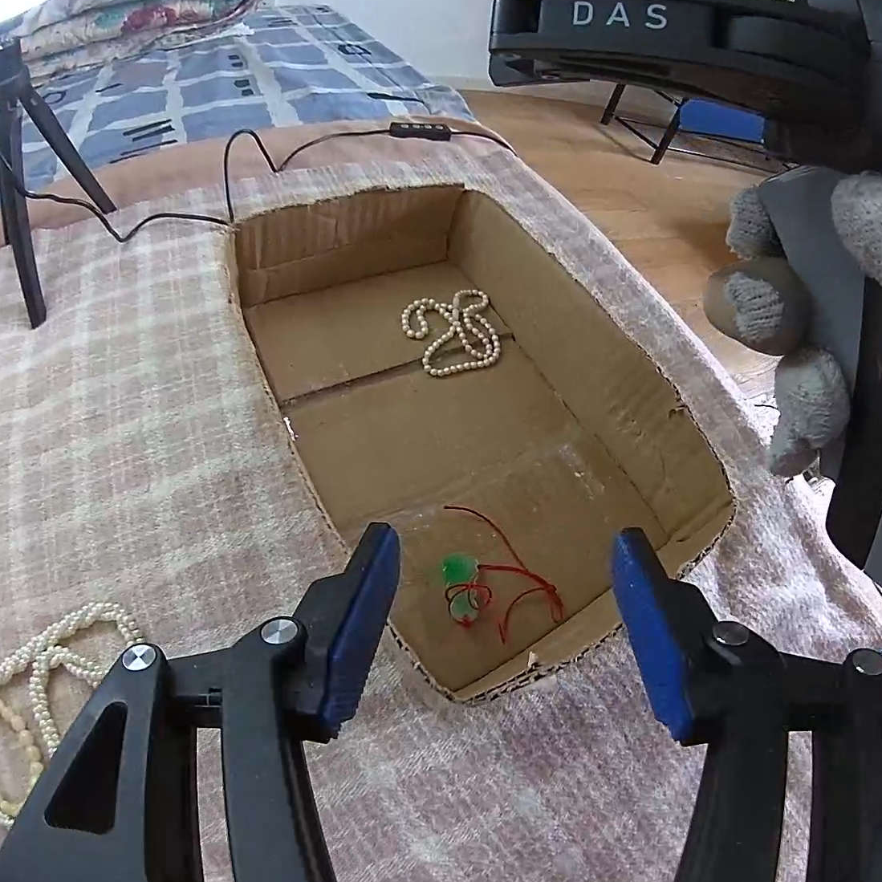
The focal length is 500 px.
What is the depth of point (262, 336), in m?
0.26
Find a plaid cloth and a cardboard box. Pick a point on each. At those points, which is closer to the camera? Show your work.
Plaid cloth: at (114, 453), depth ≈ 19.7 cm
Cardboard box: at (569, 442), depth ≈ 27.5 cm
Compare the depths: 19.7 < 27.5
Closer to the camera: plaid cloth
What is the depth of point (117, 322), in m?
0.24
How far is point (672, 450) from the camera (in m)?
0.25
